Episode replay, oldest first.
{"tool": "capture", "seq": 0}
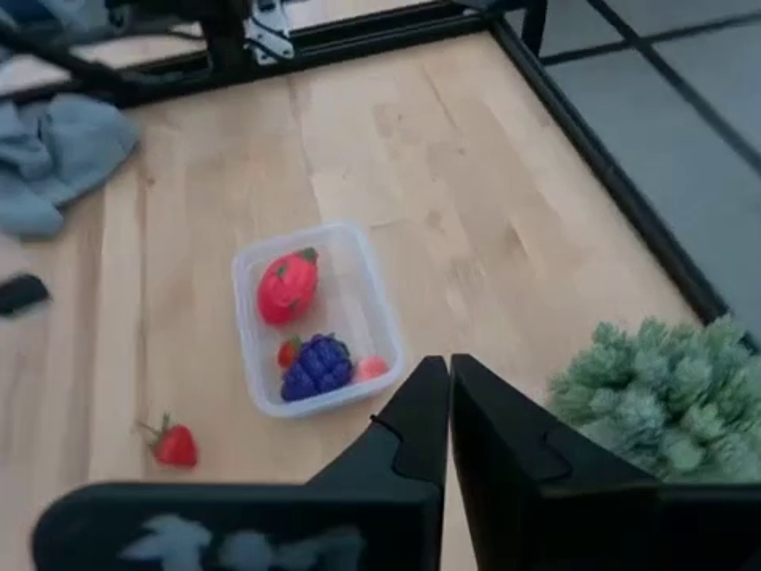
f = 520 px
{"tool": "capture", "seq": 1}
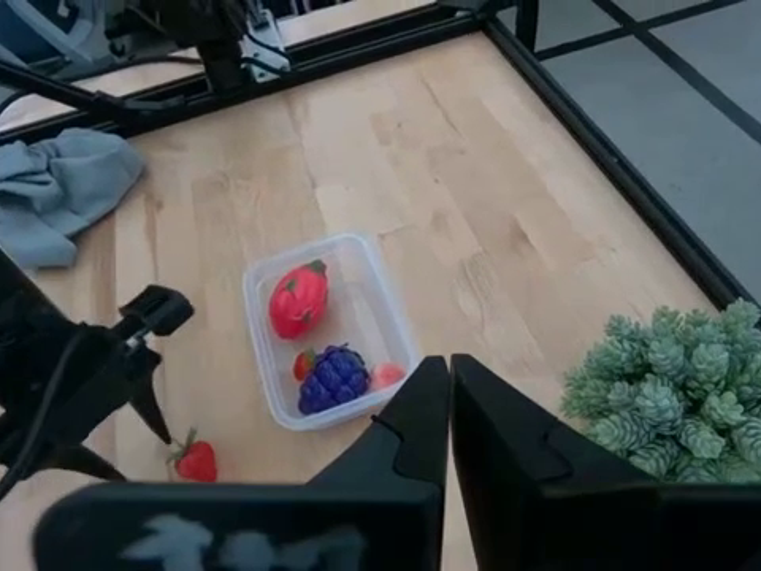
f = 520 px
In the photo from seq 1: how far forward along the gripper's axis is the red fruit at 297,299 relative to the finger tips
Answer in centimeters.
33 cm
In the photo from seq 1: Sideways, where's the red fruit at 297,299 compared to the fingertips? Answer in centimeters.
10 cm to the left
